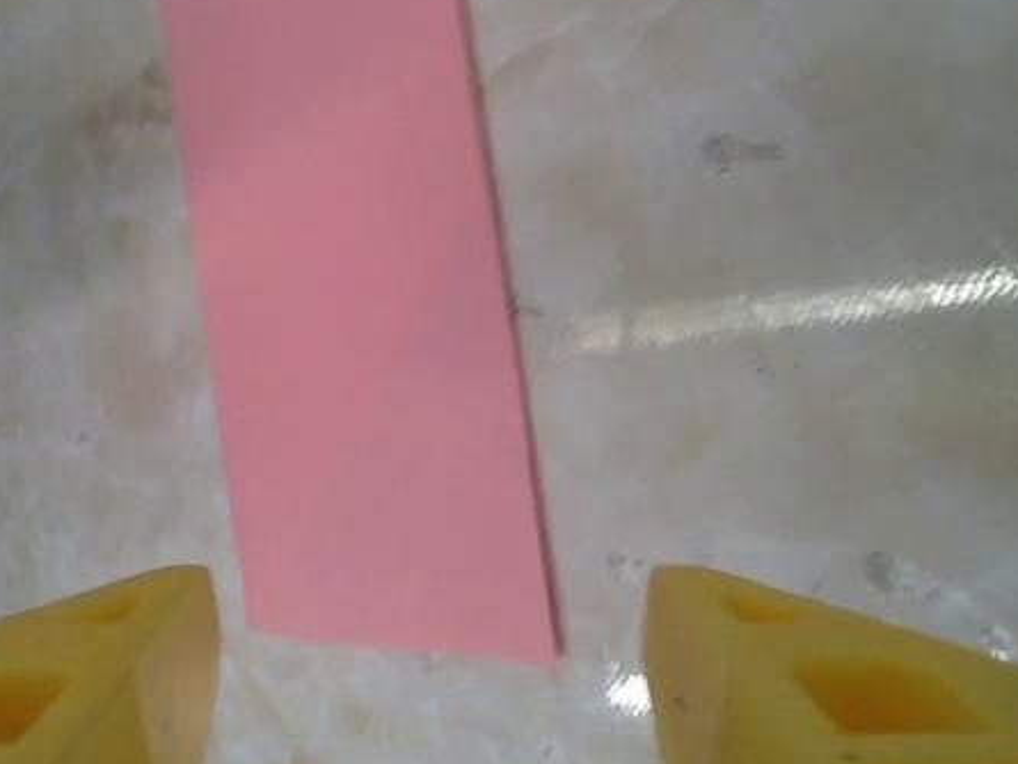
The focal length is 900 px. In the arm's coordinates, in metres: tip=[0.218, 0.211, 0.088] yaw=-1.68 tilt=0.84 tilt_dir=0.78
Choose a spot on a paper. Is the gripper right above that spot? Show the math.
Paper: pixel (364, 351)
Where the gripper would land: (730, 488)
Offset right in the picture ≈ -0.087 m
Offset up in the picture ≈ 0.021 m
Picture right, in the arm's axes = (cos(yaw), sin(yaw)) = (cos(-1.68), sin(-1.68)) = (-0.109, -0.994)
Picture up, in the arm's axes = (-sin(yaw), cos(yaw)) = (0.994, -0.109)
Move = offset right × picture right + offset up × picture up = -0.087 × (-0.109, -0.994) + 0.021 × (0.994, -0.109) = (0.030, 0.084) m
Goal = tip + move = (0.218, 0.211) + (0.030, 0.084) = (0.248, 0.295) m
Length of the move = √(0.030² + 0.084²) = 0.089 m
Lined up (within 0.02 m)? 0.089 ≥ 0.02, so no
